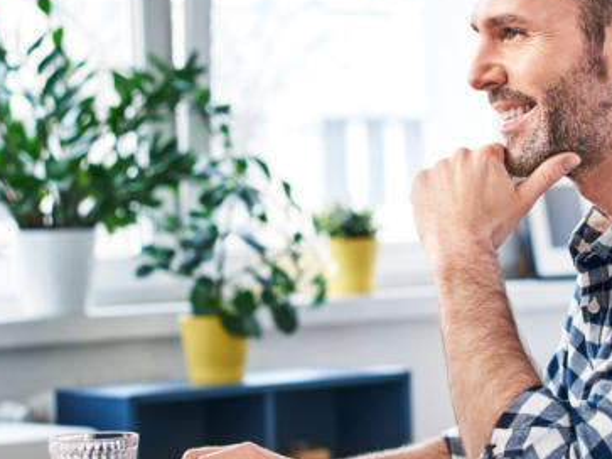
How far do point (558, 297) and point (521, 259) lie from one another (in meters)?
0.33

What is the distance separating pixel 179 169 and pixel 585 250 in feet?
6.45

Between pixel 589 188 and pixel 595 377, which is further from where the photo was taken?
pixel 589 188

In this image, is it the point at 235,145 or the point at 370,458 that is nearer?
the point at 370,458

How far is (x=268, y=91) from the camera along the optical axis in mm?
4515

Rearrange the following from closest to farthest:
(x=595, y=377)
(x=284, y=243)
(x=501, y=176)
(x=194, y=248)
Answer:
(x=595, y=377) < (x=501, y=176) < (x=194, y=248) < (x=284, y=243)

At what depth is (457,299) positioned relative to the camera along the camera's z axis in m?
1.67

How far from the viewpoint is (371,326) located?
437 centimetres

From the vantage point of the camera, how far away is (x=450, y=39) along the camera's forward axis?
16.0 ft

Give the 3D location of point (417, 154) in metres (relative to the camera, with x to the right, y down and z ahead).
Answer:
(0.31, -0.21, 4.88)

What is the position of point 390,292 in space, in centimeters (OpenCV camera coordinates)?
(22, 16, 449)

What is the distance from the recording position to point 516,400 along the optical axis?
4.93 ft

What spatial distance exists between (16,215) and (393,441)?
99 cm

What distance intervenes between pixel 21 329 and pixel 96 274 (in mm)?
461

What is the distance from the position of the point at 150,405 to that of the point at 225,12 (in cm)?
116

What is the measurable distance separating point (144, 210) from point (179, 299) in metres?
0.30

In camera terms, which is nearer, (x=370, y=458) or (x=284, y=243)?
(x=370, y=458)

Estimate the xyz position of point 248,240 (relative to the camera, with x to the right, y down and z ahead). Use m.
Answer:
(-0.12, 0.02, 3.77)

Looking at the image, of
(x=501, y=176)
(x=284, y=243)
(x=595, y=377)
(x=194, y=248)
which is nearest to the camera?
(x=595, y=377)

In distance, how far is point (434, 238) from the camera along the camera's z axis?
179 cm

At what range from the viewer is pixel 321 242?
14.8 ft

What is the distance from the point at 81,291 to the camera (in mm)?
3753

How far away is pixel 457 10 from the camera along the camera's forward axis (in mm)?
4877
